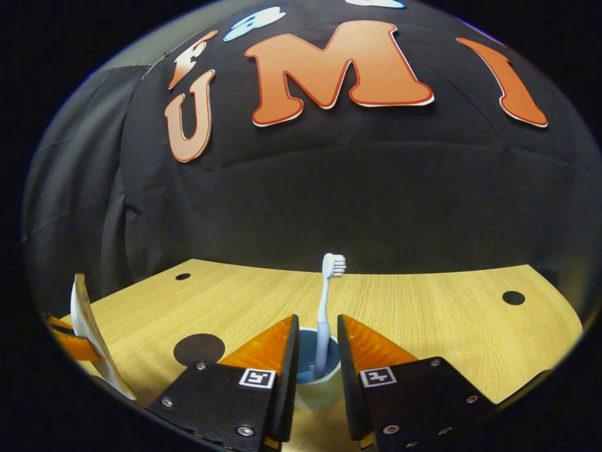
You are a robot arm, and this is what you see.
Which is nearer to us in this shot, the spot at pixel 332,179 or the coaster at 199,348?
The coaster at 199,348, it seems.
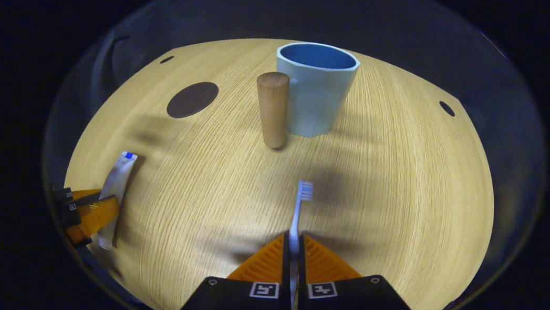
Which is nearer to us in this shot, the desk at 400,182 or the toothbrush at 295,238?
The toothbrush, it seems.
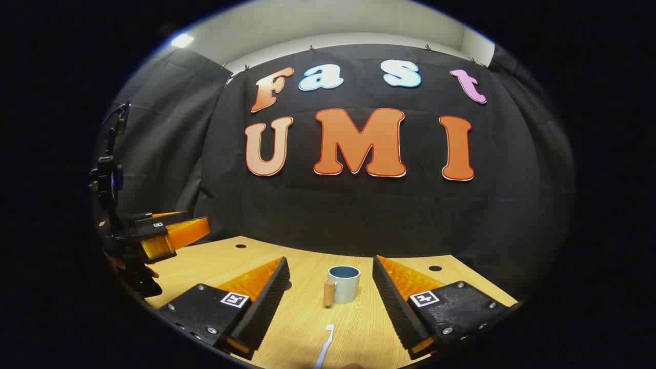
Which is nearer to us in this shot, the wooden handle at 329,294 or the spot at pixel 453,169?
The wooden handle at 329,294, it seems.
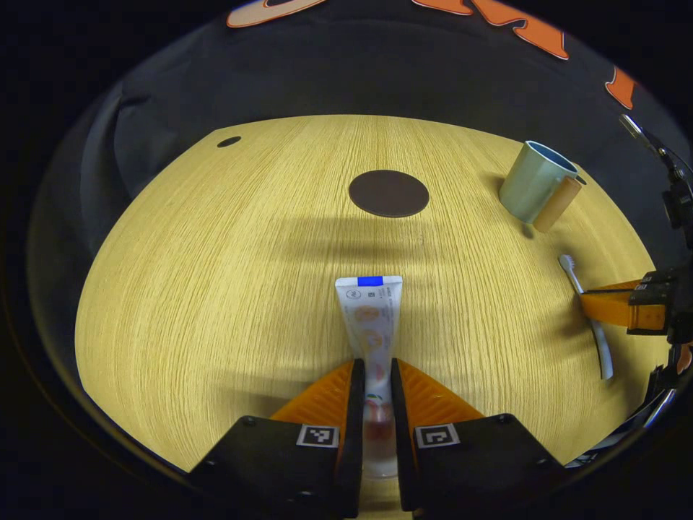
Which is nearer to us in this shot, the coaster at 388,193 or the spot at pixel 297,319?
The spot at pixel 297,319, it seems.
